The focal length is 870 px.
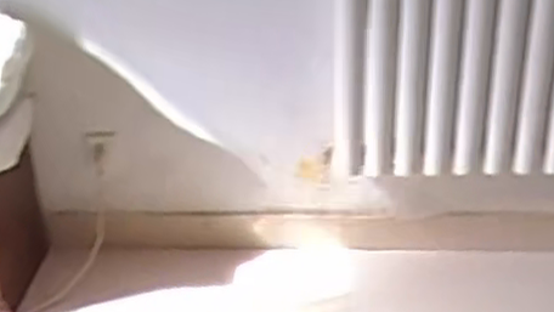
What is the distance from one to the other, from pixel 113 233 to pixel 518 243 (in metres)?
0.884

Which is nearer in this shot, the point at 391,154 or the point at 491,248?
the point at 391,154

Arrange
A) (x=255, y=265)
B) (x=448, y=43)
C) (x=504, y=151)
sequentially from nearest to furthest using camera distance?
(x=448, y=43), (x=504, y=151), (x=255, y=265)

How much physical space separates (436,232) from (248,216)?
16.41 inches

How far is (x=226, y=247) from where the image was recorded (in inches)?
78.69

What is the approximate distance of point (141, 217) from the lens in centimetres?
192.9

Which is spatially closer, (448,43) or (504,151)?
(448,43)

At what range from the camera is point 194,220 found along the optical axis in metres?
1.959

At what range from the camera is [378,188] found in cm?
183.6

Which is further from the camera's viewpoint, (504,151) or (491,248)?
(491,248)

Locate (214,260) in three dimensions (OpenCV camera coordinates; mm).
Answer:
(-146, 244, 2010)

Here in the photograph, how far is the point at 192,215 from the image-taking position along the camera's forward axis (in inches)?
76.95

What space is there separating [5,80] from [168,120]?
0.337m

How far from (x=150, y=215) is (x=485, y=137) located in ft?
2.490

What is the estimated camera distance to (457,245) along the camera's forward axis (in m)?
1.936

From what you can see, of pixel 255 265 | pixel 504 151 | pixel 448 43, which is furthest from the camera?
pixel 255 265

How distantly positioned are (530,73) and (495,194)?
33.3 cm

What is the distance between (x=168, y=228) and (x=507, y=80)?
833mm

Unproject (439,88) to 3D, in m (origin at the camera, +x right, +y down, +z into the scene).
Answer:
(0.273, -0.113, 1.495)

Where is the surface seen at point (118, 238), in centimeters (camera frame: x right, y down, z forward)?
(-35.8, 18.6, 193.5)

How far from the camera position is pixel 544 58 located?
59.25 inches

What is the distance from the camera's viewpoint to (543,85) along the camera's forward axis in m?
1.565

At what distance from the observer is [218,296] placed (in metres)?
1.789
